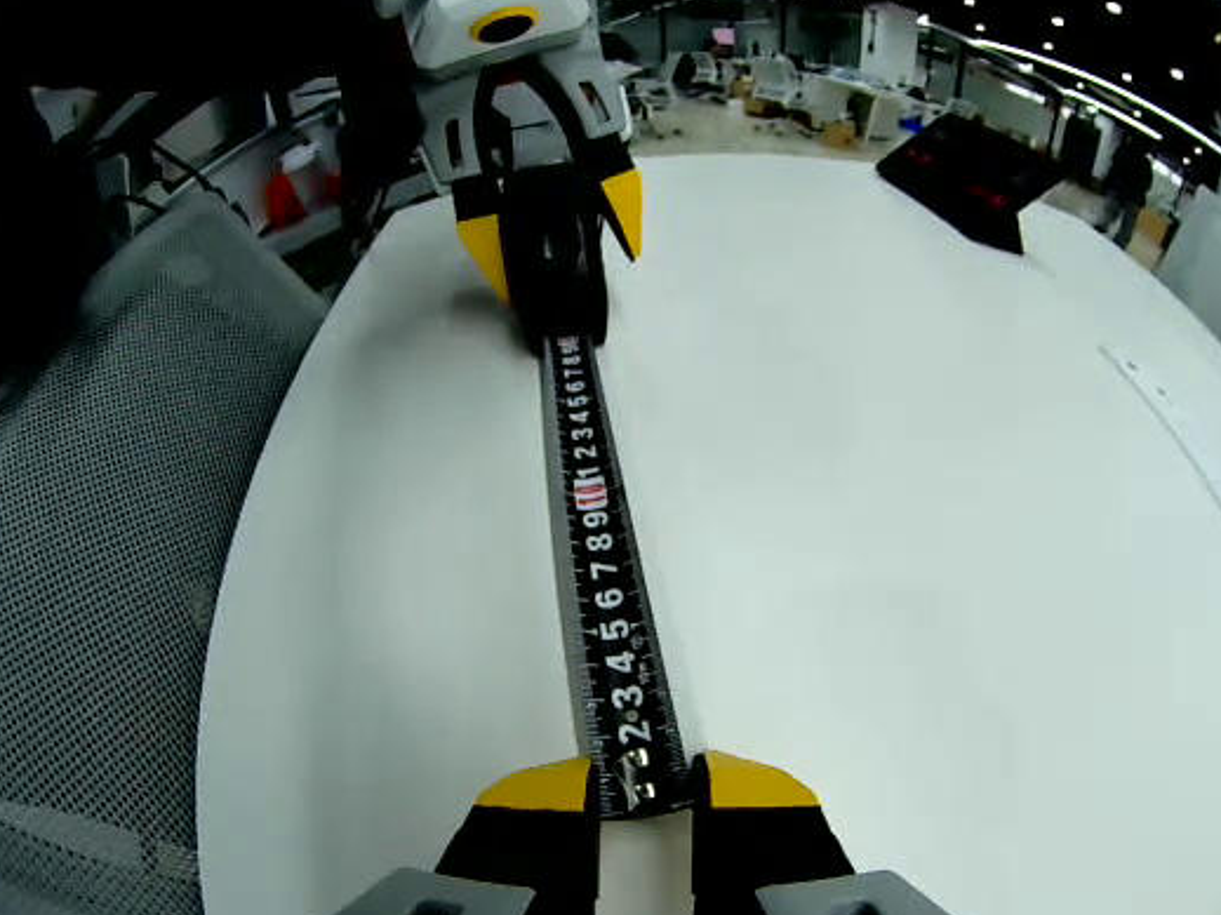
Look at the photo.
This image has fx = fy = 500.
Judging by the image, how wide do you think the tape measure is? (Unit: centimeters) 2.5 cm
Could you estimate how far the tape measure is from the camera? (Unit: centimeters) 12.9 cm
